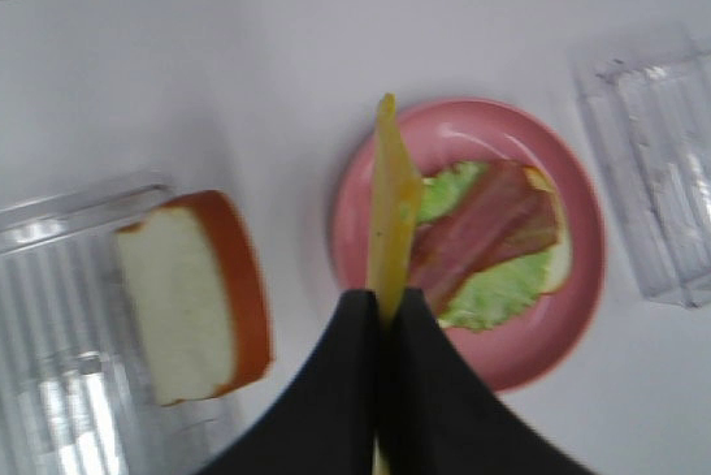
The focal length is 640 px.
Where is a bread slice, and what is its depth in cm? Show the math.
Location: (187, 259)
Edges: (172, 201), (223, 394)
Apparent size = √((223 − 172)² + (394 − 201)²) = 200 px
Physical size ≈ 9.4 cm
Distance from the camera = focal length × physical size ÷ apparent size = 640 × 9.4 ÷ 200 = 30.1 cm
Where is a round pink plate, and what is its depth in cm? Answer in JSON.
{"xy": [447, 130], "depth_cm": 47.7}
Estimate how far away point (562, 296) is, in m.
0.471
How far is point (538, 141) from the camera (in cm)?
48.4
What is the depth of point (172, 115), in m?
0.429
